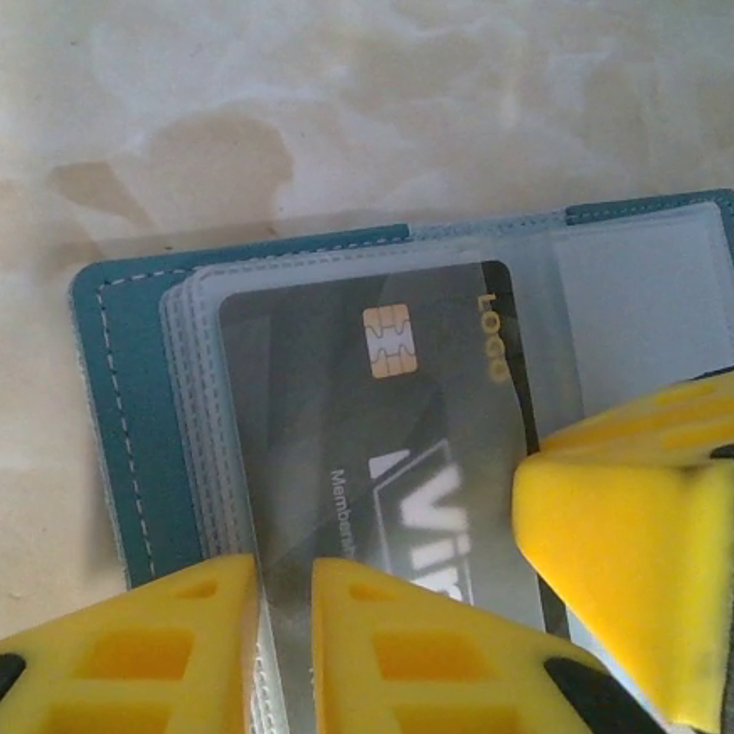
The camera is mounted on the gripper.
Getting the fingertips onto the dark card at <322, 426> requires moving 0.01 metres to the right, 0.02 metres up and 0.02 metres forward.
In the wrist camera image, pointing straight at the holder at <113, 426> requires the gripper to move up.
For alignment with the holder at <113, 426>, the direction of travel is left.
